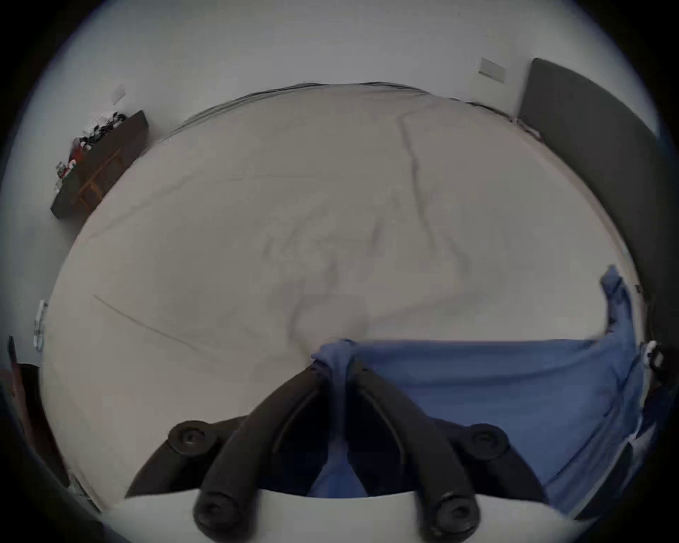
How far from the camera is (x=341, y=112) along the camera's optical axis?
37.2 cm

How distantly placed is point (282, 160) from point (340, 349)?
25.2 cm

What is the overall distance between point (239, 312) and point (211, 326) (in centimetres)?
2.6

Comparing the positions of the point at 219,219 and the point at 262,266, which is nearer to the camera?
the point at 262,266

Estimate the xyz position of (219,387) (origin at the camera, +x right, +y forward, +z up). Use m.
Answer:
(-0.080, 0.105, -0.077)

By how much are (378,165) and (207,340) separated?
25.9 centimetres

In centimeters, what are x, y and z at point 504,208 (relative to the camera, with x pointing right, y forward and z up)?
(20.7, 19.0, 8.0)

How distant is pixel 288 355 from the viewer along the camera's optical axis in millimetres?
118

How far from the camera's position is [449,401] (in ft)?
0.332

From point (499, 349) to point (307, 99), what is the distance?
2.477ft

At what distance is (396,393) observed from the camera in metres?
0.071

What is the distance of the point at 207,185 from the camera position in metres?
0.232

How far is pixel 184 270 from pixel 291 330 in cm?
12.5

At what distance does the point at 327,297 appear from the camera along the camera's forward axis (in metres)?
0.139

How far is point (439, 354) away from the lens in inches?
4.60

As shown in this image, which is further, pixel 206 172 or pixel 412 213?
pixel 206 172

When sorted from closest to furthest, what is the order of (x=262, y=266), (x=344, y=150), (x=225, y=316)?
(x=225, y=316), (x=262, y=266), (x=344, y=150)

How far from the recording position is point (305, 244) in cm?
16.4

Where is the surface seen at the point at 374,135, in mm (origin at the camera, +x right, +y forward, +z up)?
(59, 285, 229)

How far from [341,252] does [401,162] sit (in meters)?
0.171

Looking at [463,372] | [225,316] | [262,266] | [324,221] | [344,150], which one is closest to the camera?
[463,372]

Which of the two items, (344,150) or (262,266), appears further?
(344,150)
